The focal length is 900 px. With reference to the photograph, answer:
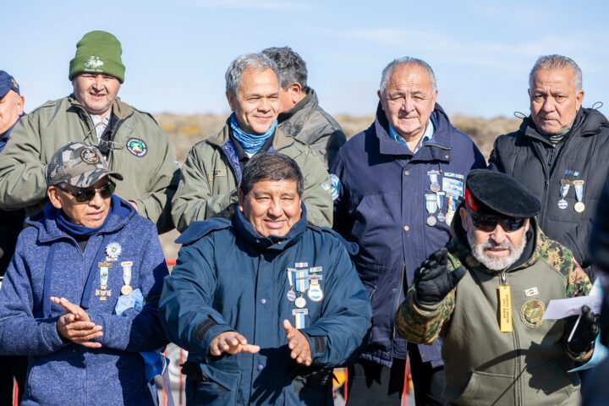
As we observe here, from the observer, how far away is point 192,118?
2303cm

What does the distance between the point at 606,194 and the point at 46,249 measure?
339 cm

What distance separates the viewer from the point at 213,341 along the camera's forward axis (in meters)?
3.89

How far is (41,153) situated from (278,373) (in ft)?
7.03

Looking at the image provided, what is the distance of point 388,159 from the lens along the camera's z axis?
518 cm

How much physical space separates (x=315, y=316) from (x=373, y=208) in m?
0.99

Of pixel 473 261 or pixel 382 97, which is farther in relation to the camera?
pixel 382 97

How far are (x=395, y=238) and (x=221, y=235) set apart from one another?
42.6 inches

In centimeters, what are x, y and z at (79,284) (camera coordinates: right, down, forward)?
(-112, 41, 448)

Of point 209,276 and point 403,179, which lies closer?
point 209,276

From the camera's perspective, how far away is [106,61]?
5.43 metres

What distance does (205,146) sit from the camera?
5164mm

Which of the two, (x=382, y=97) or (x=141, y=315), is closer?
(x=141, y=315)

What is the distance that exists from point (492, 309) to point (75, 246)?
2062mm

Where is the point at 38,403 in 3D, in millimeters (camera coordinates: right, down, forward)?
(-1297, 975, 4402)

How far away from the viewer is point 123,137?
213 inches

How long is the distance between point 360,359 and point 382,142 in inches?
48.4

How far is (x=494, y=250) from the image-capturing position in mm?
4129

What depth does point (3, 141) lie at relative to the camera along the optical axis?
572 centimetres

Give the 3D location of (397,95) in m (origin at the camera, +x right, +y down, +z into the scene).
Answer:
(0.53, -0.62, 5.21)

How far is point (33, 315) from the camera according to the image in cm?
452
